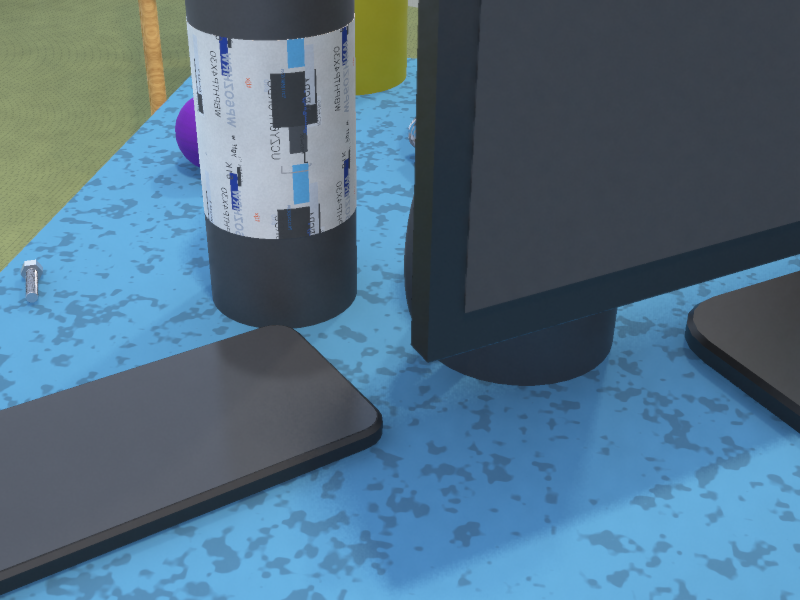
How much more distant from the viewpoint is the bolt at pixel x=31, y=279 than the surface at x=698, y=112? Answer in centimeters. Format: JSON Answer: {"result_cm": 18.8}
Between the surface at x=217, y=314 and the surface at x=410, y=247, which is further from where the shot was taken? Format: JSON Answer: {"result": "surface at x=217, y=314"}
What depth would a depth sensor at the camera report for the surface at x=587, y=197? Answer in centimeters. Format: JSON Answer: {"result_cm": 23.7}
